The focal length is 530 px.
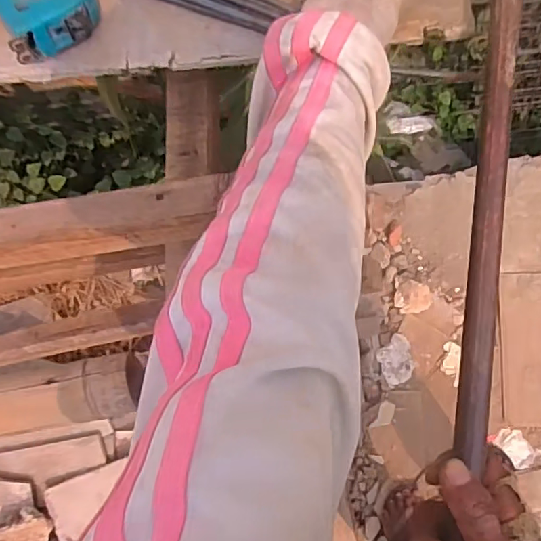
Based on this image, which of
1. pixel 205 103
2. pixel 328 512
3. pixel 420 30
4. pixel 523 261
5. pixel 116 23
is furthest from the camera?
pixel 523 261

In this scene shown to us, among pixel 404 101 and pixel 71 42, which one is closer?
pixel 71 42

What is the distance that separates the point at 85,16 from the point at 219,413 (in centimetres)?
36.9

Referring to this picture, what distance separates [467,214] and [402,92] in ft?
2.425

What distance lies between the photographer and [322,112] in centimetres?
32.4

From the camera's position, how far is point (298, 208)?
11.25 inches

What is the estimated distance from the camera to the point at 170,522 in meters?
0.193

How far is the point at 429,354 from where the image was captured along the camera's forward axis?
134.7 cm

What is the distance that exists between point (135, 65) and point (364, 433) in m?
1.080

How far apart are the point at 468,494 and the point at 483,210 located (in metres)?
0.182

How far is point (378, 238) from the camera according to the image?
4.570 feet

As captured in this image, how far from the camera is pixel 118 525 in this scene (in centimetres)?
19.7

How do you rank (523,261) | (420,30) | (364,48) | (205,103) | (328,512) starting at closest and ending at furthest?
(328,512) < (364,48) < (420,30) < (205,103) < (523,261)

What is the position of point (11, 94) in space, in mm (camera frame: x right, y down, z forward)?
(-809, -552, 1877)

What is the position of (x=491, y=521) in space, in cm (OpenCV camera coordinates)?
(12.1, 13.8, 27.0)

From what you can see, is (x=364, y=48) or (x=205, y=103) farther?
(x=205, y=103)

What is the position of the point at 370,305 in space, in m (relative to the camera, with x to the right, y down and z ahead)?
(0.252, 0.088, 1.308)

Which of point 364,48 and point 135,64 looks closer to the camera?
point 364,48

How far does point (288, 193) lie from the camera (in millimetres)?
288

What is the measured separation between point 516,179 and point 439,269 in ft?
1.201

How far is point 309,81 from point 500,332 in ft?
3.807

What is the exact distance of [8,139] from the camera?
1.852m

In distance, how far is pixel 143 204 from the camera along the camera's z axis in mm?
460
